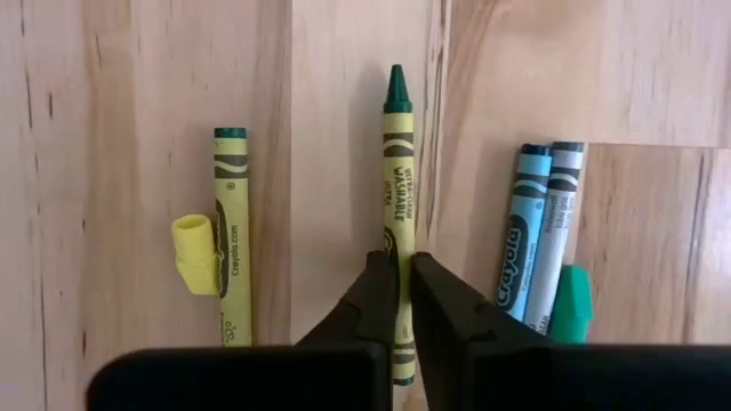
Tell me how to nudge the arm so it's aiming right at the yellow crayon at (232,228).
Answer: left by 0.049 meters / up by 0.014 meters
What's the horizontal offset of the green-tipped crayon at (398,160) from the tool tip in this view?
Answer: left by 0.004 meters
